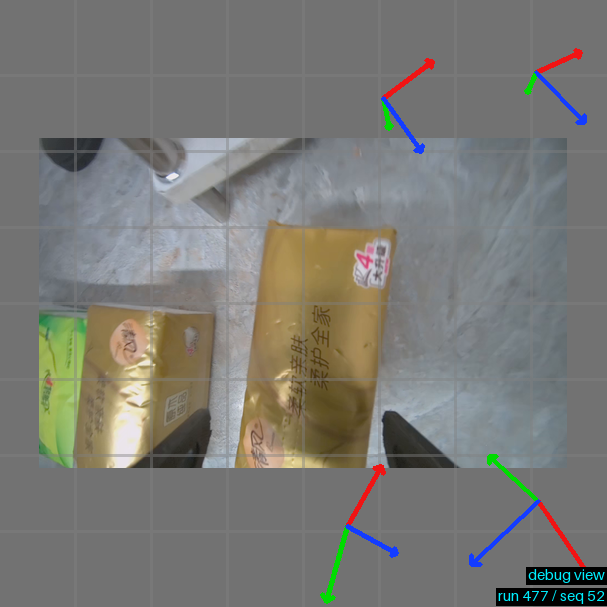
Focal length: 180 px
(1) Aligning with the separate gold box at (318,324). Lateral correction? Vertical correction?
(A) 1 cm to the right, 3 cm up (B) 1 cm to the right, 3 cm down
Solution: (A)
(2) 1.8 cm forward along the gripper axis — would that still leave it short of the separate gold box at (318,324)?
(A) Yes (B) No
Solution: (A)
